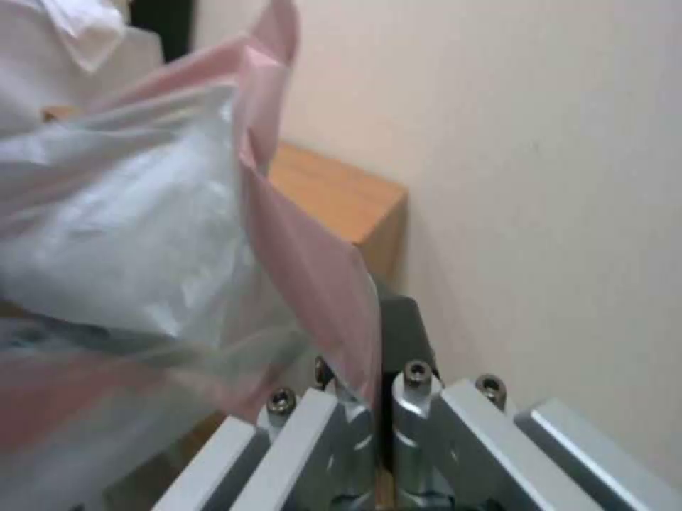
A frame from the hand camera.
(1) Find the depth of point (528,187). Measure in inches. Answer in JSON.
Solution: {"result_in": 20.7}
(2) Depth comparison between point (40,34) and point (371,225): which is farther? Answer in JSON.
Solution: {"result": "point (40,34)"}
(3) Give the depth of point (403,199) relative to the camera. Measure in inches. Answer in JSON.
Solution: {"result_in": 21.0}
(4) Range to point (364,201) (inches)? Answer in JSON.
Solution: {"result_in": 16.3}
